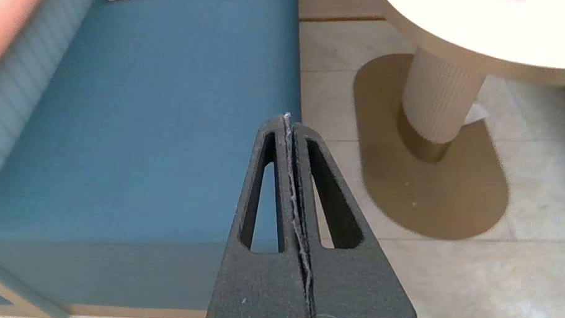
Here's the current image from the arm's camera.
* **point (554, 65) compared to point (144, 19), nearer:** point (554, 65)
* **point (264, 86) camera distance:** 76.8 cm
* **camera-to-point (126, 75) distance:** 81.0 cm
